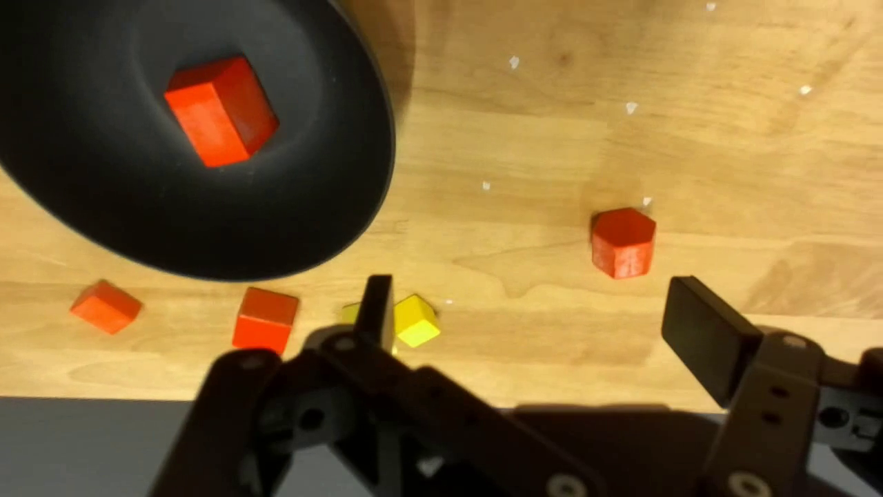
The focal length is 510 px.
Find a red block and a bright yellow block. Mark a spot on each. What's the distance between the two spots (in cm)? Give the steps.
Red block: pixel (216, 97), depth ≈ 23.0 cm
Bright yellow block: pixel (418, 330), depth ≈ 37.3 cm
Offset across the image ≈ 15.4 cm
Depth offset = 37.3 - 23.0 = 14.3 cm
Straight-line distance = sqrt(offset across the image^2 + depth offset^2) = sqrt(15.4^2 + 14.3^2) = 21.0 cm
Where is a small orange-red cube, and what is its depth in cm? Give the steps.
Position in the image: (268, 309)
Edges: (238, 315), (291, 328)
Span in pixels = sqrt((291 - 238)^2 + (328 - 315)^2) = 55 px
Actual span ≈ 3.6 cm
Distance from the camera = focal length * actual span / span in pixels = 510 * 3.6 / 55 = 33.4 cm
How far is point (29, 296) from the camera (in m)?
0.366
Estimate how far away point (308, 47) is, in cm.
25.0
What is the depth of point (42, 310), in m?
0.376
